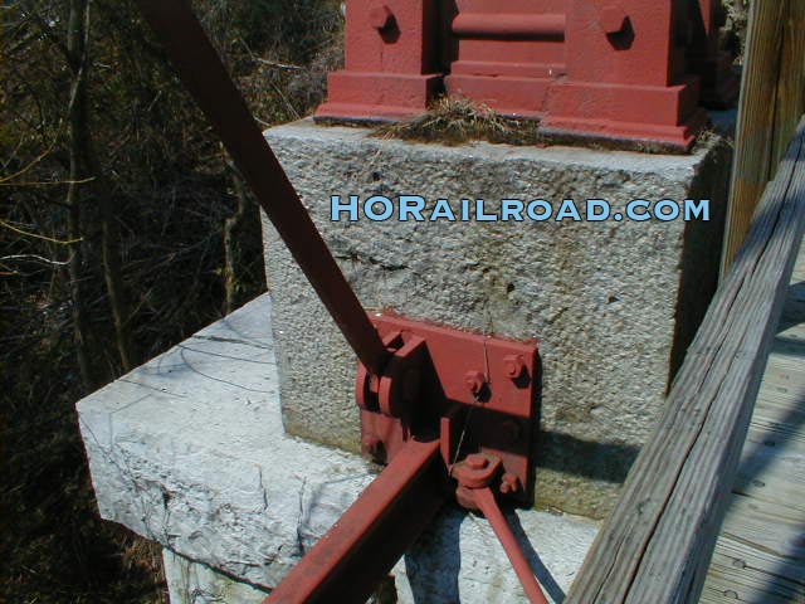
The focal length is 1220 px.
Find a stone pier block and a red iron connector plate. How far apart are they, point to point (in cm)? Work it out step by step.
Stone pier block: at (507, 286), depth ≈ 233.4 cm
Red iron connector plate: at (454, 398), depth ≈ 246.7 cm
Difference in the image plane ≈ 24.4 cm
Depth difference = 246.7 - 233.4 = 13.3 cm
Distance = √(difference in the image plane² + depth difference²) = √(24.4² + 13.3²) = 27.8 cm
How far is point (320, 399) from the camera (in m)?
2.648
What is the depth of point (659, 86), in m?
2.256
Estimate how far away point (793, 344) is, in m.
3.109
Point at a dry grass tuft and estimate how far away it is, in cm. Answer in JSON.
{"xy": [462, 125], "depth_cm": 242.8}
